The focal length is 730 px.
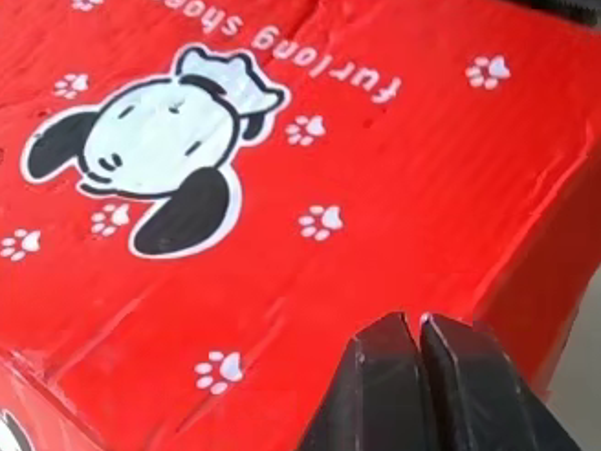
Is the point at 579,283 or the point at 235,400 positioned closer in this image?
the point at 235,400

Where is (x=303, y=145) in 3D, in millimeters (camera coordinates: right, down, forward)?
(1, -19, 176)

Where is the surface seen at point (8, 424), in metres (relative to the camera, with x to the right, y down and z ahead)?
(-0.068, 0.046, 0.168)

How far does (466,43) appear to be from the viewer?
190 mm

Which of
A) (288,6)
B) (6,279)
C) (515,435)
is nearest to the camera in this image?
(515,435)

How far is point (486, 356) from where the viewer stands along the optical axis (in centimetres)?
7.7

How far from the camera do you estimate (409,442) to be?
6.4 centimetres

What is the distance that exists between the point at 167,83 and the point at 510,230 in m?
0.10

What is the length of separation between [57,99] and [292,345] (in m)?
0.10

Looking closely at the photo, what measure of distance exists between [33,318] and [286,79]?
0.279ft

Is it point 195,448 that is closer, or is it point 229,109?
point 195,448

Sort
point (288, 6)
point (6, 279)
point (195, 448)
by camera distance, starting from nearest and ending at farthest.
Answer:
1. point (195, 448)
2. point (6, 279)
3. point (288, 6)

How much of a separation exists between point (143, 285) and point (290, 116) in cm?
5.6

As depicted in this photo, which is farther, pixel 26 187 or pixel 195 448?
pixel 26 187

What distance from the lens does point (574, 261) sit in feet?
0.56

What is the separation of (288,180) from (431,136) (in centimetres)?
3.5

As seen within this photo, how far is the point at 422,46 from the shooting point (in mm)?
191

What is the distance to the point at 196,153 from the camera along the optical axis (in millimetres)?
180

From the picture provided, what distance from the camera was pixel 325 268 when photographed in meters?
0.15

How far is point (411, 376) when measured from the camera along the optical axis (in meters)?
0.07

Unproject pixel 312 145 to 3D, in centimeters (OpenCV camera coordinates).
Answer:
(0.3, -1.9, 17.6)

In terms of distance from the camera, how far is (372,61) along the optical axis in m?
0.19
